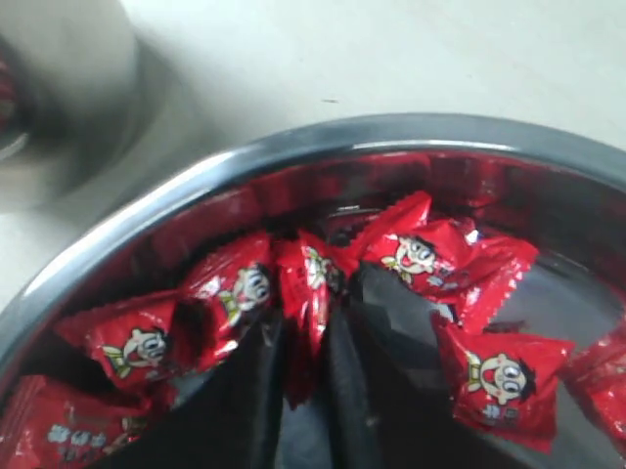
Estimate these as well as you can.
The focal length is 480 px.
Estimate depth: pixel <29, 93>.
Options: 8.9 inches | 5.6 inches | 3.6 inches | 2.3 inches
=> 3.6 inches
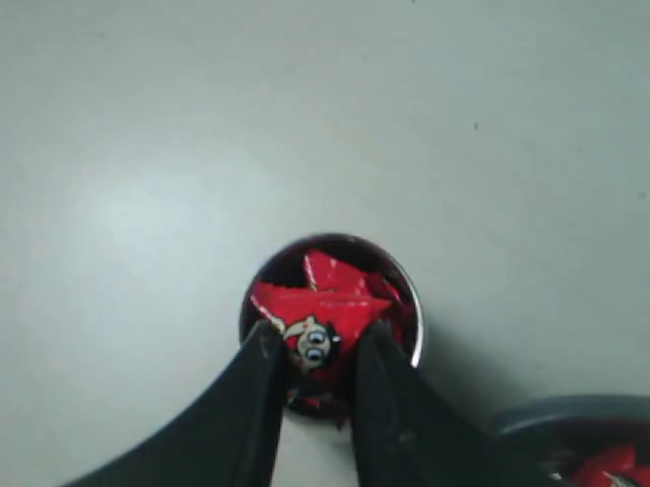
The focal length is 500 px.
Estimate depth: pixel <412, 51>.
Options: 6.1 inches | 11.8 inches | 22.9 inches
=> 11.8 inches
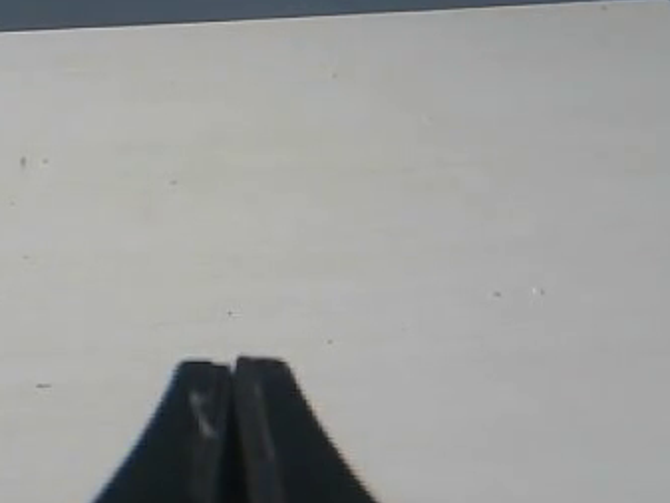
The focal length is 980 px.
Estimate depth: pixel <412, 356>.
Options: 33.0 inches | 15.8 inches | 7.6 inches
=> 15.8 inches
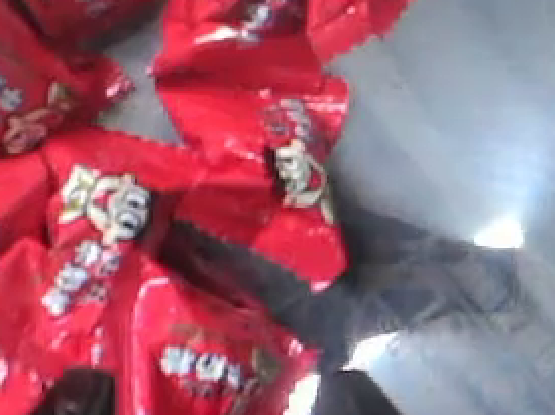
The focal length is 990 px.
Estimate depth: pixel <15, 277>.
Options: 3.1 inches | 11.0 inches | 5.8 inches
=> 5.8 inches
